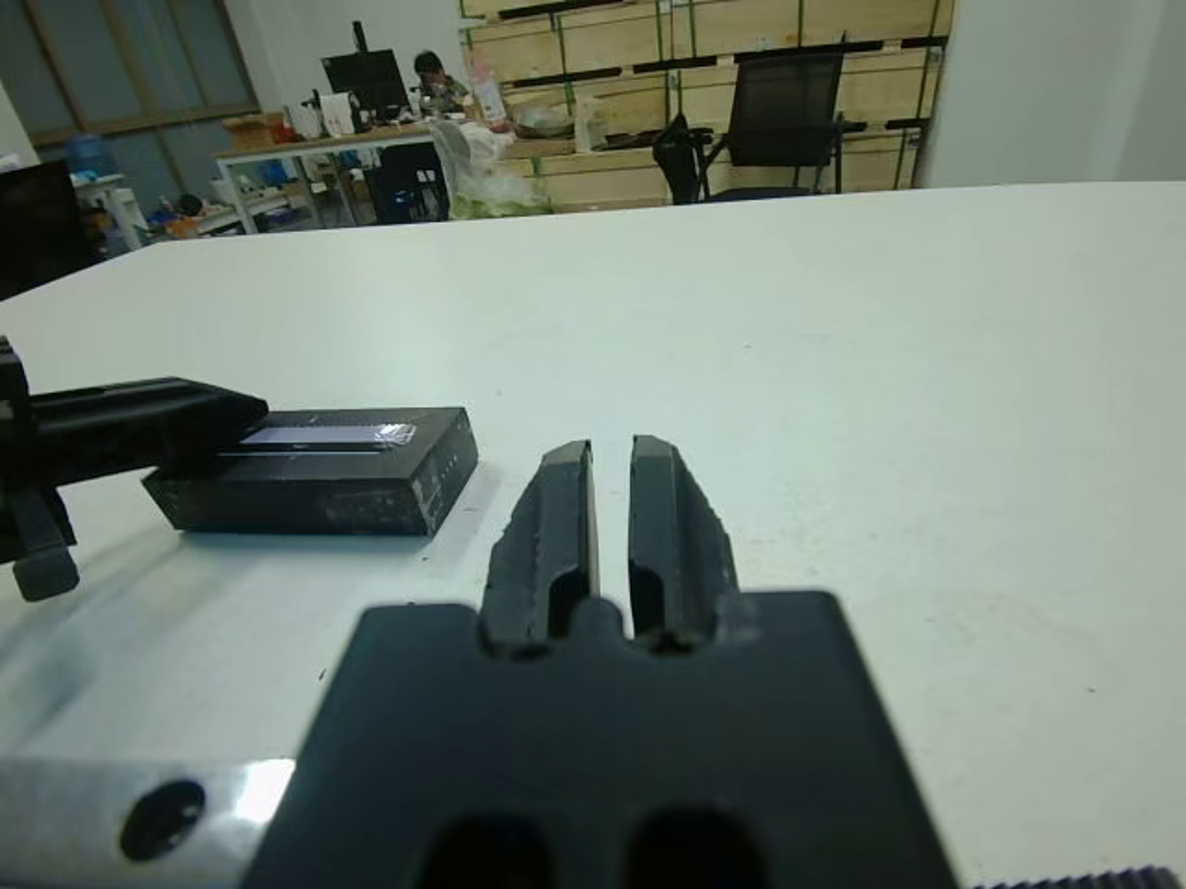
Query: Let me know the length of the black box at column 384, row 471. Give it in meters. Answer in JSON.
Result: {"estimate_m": 0.123}
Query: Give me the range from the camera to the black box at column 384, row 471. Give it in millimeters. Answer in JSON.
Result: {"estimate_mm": 206}
